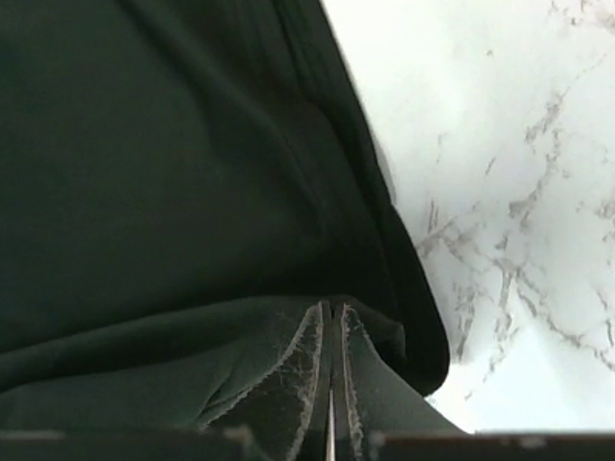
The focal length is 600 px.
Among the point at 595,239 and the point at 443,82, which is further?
the point at 443,82

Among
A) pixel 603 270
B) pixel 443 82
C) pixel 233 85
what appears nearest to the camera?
pixel 603 270

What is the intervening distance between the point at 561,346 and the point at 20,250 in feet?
0.85

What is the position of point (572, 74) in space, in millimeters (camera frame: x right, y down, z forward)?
(82, -48, 181)

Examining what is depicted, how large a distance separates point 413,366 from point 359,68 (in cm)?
10.7

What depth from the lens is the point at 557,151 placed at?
0.18 m

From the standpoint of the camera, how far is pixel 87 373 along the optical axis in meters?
0.29

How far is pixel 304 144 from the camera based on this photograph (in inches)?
8.79

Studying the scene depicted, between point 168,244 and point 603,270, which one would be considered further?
point 168,244

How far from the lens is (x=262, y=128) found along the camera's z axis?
0.770 feet

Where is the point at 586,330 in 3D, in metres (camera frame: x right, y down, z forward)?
(0.088, 0.031, 0.184)

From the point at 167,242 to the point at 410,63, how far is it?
0.413 ft

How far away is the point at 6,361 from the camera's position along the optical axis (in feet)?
1.05

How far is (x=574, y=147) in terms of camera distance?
182mm

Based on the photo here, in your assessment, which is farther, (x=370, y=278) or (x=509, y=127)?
(x=370, y=278)

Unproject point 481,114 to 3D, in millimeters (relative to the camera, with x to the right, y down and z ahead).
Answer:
(57, -38, 196)

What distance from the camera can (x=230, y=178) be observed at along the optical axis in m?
0.24

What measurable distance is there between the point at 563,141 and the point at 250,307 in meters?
0.13

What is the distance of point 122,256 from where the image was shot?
0.27 meters

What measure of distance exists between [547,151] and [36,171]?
238mm

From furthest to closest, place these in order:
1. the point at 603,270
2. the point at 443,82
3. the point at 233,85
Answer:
the point at 233,85
the point at 443,82
the point at 603,270

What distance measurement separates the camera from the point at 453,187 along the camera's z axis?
202mm

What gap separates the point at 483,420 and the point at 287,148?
120 millimetres
